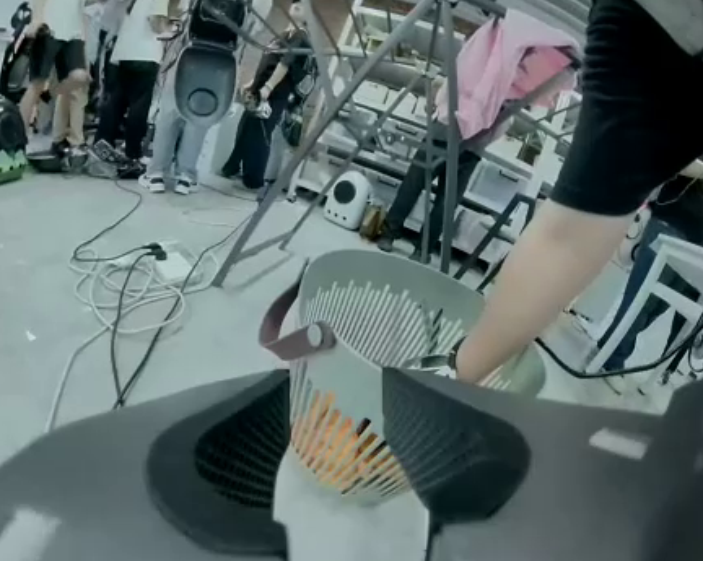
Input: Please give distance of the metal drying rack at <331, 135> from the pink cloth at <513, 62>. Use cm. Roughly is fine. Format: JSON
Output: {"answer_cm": 168}
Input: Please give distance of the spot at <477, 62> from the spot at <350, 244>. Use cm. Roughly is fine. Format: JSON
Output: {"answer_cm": 115}
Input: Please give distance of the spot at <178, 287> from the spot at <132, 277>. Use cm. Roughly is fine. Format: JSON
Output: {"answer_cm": 13}
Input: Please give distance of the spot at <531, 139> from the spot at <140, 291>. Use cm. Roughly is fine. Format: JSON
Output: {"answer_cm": 306}
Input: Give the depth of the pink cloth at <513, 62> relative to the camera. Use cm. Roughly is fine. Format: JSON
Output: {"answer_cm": 30}
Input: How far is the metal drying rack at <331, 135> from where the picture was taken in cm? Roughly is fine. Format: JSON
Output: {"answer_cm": 173}
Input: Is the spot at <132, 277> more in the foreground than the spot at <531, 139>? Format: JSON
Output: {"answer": true}
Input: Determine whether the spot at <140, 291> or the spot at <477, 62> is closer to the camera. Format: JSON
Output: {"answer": "spot at <477, 62>"}
